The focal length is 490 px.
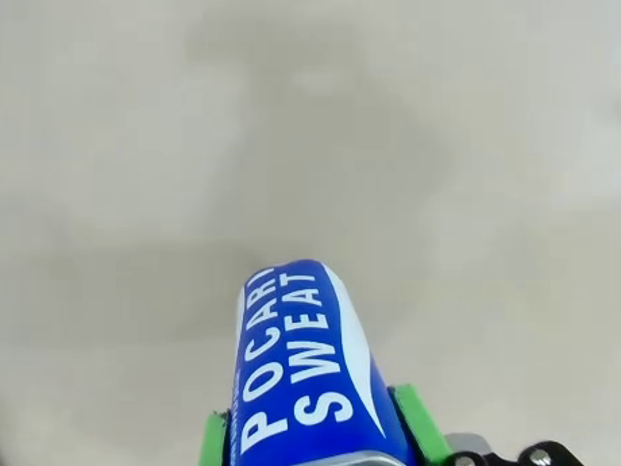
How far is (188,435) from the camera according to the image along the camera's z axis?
0.259 m

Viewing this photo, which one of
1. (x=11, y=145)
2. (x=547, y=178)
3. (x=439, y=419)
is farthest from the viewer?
(x=439, y=419)

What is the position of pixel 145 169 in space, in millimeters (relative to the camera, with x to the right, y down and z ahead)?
(-74, -29, 212)

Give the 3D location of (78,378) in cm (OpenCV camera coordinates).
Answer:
(-12.3, 7.6, 23.2)

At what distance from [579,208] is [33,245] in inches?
12.34

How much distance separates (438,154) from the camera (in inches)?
9.68

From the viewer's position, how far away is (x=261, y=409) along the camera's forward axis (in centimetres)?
12.2

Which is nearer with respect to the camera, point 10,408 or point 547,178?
point 10,408

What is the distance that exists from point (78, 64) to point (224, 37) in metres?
0.065

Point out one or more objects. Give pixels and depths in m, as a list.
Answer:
- blue can (308, 368): 0.131 m

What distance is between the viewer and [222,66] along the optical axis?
0.207 m

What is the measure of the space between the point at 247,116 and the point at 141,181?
5.7 cm

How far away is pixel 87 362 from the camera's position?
230 millimetres

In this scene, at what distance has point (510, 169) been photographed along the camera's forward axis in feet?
0.852

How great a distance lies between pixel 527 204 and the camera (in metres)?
0.269

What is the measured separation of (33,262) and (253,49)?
0.472ft

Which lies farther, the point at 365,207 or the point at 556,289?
the point at 556,289

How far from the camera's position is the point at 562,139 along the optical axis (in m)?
0.263
